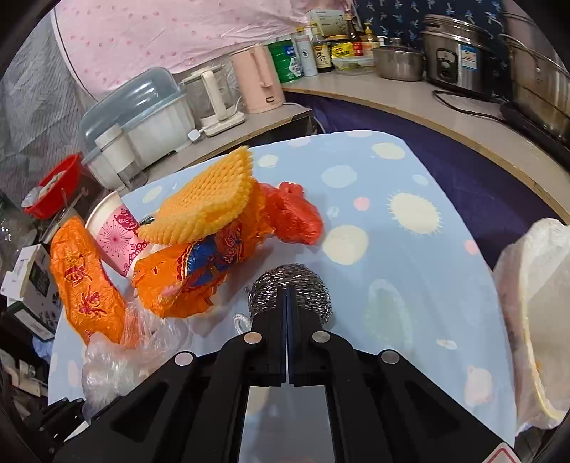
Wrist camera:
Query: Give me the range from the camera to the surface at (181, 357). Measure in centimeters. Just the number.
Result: 6.3
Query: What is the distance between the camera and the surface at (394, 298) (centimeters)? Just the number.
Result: 16.8
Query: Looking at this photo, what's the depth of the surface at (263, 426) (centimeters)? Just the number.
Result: 12.3
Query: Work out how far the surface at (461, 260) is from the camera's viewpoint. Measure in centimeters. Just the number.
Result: 17.1
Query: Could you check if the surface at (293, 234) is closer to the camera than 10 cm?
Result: No.
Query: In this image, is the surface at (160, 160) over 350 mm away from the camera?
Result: Yes.
